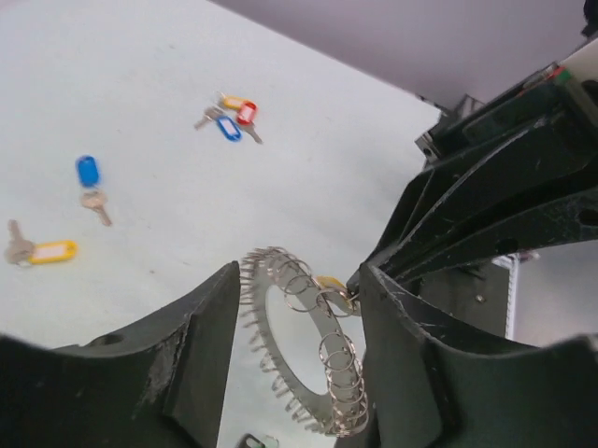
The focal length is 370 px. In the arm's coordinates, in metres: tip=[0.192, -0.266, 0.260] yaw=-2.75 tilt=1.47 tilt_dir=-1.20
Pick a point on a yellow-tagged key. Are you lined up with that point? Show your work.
Yellow-tagged key: at (61, 251)
Spot straight below the gripper: (245, 386)
Offset right in the image ~ -0.204 m
Offset up in the image ~ 0.123 m
Image right, in the arm's axes = (cos(yaw), sin(yaw)) = (cos(-2.75), sin(-2.75)) = (-0.924, -0.382)
Image up, in the arm's axes = (-sin(yaw), cos(yaw)) = (0.382, -0.924)
Move = offset right * image right + offset up * image up = -0.204 * (-0.924, -0.382) + 0.123 * (0.382, -0.924) = (0.235, -0.036) m
Target = tip + move = (0.192, -0.266) + (0.235, -0.036) = (0.427, -0.302) m
Length of the move = sqrt(0.235**2 + (-0.036)**2) = 0.238 m
Lined up (within 0.02 m)? 0.238 >= 0.02, so no
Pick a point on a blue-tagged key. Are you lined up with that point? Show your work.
Blue-tagged key: at (229, 128)
Spot straight below the gripper: (245, 386)
Offset right in the image ~ -0.053 m
Offset up in the image ~ 0.351 m
Image right, in the arm's axes = (cos(yaw), sin(yaw)) = (cos(-2.75), sin(-2.75)) = (-0.924, -0.382)
Image up, in the arm's axes = (-sin(yaw), cos(yaw)) = (0.382, -0.924)
Move = offset right * image right + offset up * image up = -0.053 * (-0.924, -0.382) + 0.351 * (0.382, -0.924) = (0.183, -0.304) m
Target = tip + move = (0.192, -0.266) + (0.183, -0.304) = (0.375, -0.570) m
Length of the move = sqrt(0.183**2 + (-0.304)**2) = 0.355 m
Lined up (within 0.02 m)? 0.355 >= 0.02, so no
